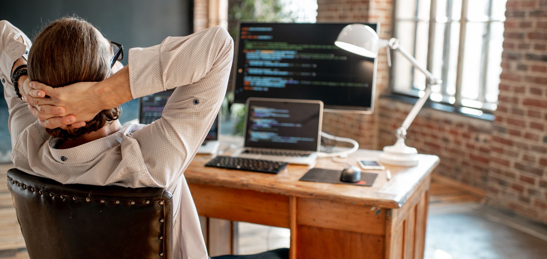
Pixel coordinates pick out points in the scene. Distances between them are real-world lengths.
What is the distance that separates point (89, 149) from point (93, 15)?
3121 millimetres

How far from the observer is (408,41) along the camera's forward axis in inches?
184

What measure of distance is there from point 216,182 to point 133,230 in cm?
71

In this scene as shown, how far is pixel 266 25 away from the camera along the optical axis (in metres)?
2.26

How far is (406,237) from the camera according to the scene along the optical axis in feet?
5.75

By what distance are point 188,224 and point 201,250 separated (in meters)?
0.08

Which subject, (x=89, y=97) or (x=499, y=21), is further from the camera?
(x=499, y=21)

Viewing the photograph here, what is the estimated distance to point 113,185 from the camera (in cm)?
104

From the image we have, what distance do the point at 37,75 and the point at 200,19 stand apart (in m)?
4.10

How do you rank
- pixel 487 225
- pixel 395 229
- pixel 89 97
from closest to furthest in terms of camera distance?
pixel 89 97 < pixel 395 229 < pixel 487 225

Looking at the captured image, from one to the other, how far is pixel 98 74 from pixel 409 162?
131 cm

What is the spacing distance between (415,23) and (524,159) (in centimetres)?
185

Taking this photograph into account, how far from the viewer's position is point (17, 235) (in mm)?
2988

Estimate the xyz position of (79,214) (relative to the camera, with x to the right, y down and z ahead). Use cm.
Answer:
(-41, 18, 99)

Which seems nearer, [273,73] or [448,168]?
[273,73]

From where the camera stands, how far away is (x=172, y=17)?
451 cm

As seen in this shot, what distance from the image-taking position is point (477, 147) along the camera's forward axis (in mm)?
3797

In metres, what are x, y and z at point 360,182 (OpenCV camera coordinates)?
(0.31, 0.19, 1.65)

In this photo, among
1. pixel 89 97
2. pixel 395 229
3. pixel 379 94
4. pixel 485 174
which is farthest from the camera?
pixel 379 94

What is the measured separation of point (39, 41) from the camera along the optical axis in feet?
3.20

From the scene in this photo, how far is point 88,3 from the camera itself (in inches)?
149

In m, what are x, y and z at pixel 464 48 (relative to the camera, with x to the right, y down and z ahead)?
(1.65, -0.70, 3.99)

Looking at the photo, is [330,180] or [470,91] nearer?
[330,180]
